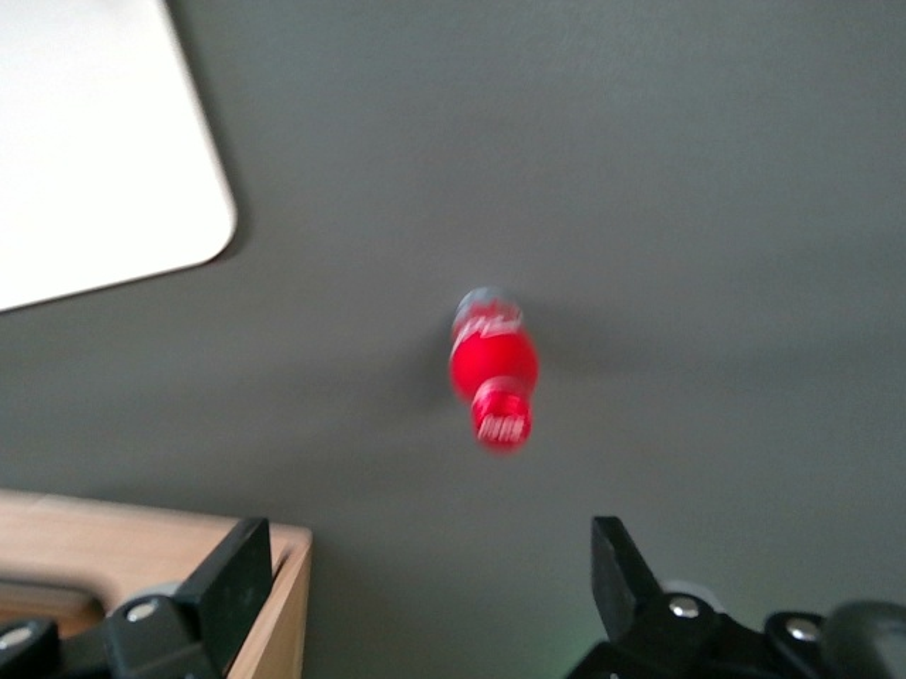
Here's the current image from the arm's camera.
[request] which way does the tray at 99,156 need to move to get to the bottle at 493,367? left or right?
(A) right (B) left
[reply] A
[request] Can you tell me whether moving the gripper 0.093 m forward would leave its fingertips short of the bottle at 493,367?
(A) No (B) Yes
[reply] B
